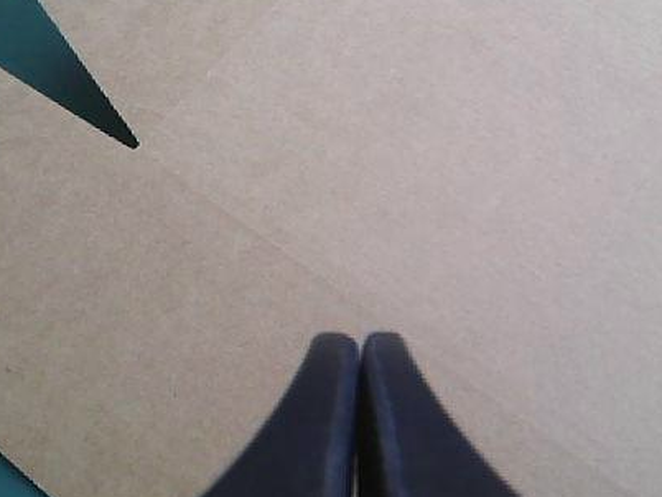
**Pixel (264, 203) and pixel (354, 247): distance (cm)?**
Just about 3.5 centimeters.

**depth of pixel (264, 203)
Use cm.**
About 28.0 centimeters from the camera.

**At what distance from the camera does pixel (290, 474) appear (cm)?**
The depth is 8.3 centimeters.

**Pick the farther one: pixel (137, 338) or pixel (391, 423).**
Pixel (137, 338) is the farther one.

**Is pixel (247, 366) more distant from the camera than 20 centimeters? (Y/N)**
Y

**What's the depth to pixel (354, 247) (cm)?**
That's 27.2 centimeters.

